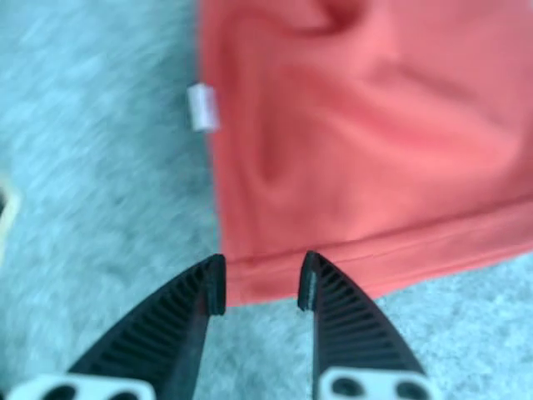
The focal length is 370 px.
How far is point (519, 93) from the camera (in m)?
0.151
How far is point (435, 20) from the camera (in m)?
0.151
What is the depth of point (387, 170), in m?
0.147
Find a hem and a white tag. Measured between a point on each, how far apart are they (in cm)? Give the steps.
Hem: at (266, 270), depth ≈ 14.7 cm
White tag: at (200, 107), depth ≈ 15.0 cm
Difference across the image ≈ 7.0 cm
Depth difference = 15.0 − 14.7 = 0.3 cm
Straight-line distance = √(difference across the image² + depth difference²) = √(7.0² + 0.3²) = 7.0 cm
